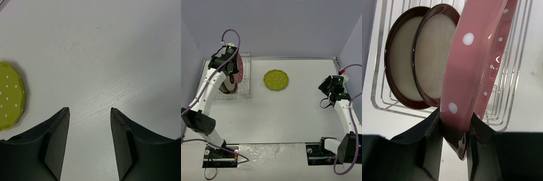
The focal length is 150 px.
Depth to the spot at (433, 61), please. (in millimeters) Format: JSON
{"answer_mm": 297}
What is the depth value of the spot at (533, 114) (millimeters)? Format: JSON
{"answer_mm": 386}
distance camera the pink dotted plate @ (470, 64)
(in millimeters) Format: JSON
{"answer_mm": 88}
